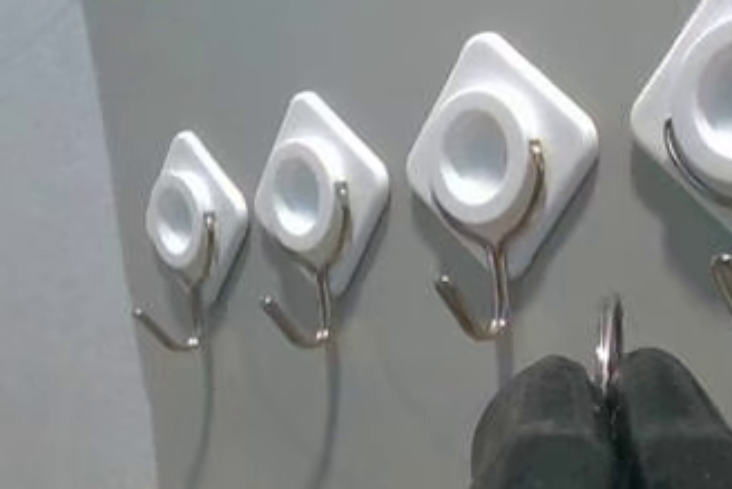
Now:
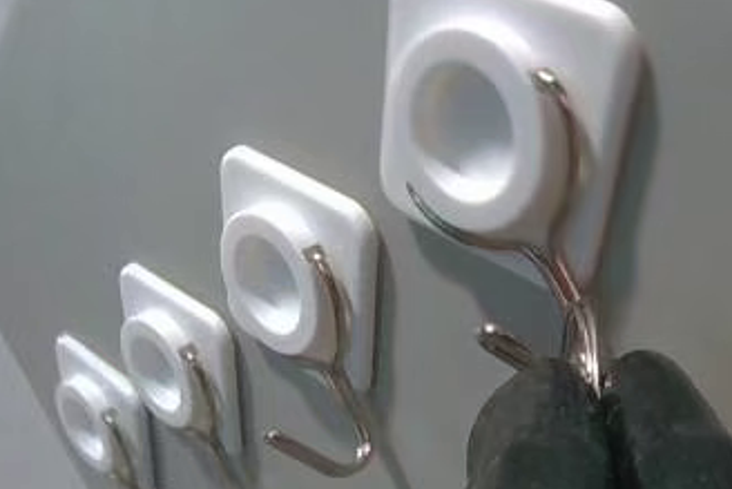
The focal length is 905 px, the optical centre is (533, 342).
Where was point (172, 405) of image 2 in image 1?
[299, 229]
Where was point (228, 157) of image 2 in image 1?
[478, 39]
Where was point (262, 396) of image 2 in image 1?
[390, 249]
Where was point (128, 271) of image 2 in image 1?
[303, 97]
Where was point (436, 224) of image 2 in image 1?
[673, 161]
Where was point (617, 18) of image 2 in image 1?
out of view
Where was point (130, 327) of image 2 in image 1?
[288, 147]
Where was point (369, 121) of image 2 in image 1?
[636, 61]
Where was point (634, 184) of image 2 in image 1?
out of view
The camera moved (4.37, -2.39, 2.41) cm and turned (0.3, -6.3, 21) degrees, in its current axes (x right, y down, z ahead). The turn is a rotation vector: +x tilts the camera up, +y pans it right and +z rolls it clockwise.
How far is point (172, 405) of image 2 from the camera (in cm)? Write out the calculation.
Match in image 1: (299, 229)
Lens distortion: small
With the camera's turn undone = (299, 229) rotated by (-0.3, 6.3, -21) degrees = (377, 308)
Shift in x = 377 - 172 = 205 px
Pixels from centre = 377 - 533 = -156 px
Depth = (focal length * move right - pixels from centre * move ahead) / shift = (905 * 4.37 - (-156) * 2.41) / 205 = (3954.85 - (-375.96)) / 205 = 4330.81 / 205 = 21.1 cm
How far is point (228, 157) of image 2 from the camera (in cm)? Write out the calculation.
Match in image 1: (478, 39)
Lens distortion: small
With the camera's turn undone = (478, 39) rotated by (-0.3, 6.3, -21) degrees = (472, 68)
Shift in x = 472 - 228 = 244 px
Pixels from centre = 472 - 533 = -61 px
Depth = (focal length * move right - pixels from centre * move ahead) / shift = (905 * 4.37 - (-61) * 2.41) / 244 = (3954.85 - (-147.01)) / 244 = 4101.86 / 244 = 16.8 cm
